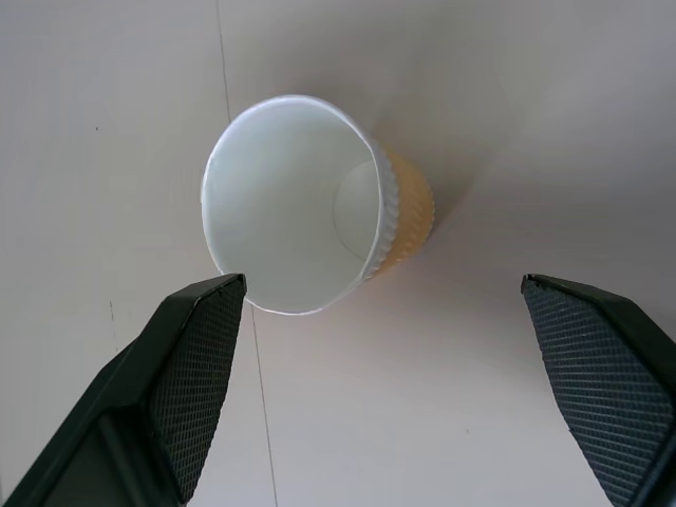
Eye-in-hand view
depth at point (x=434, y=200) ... 20.9 centimeters
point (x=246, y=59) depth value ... 25.8 centimeters
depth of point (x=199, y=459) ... 7.4 centimeters
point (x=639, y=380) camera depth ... 6.4 centimeters
